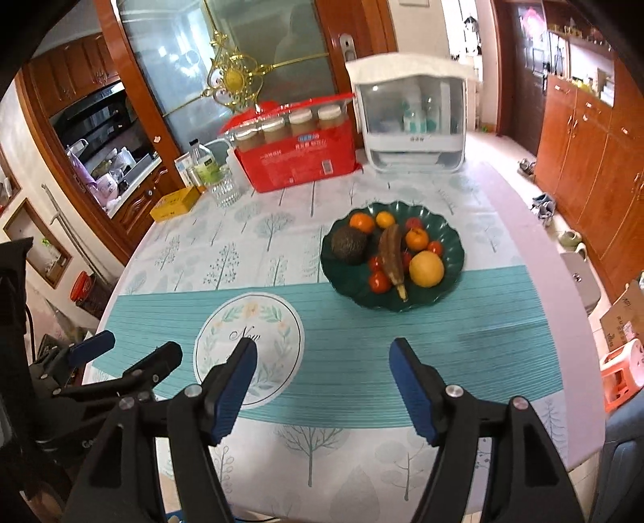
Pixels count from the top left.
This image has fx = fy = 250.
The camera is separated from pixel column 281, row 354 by 34.5 centimetres.
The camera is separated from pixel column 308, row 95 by 59.6 centimetres.
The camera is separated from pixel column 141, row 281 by 54.1 centimetres.
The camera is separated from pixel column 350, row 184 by 57.2 centimetres.
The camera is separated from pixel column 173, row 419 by 6.1 centimetres.
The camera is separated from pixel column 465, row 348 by 28.6 centimetres.
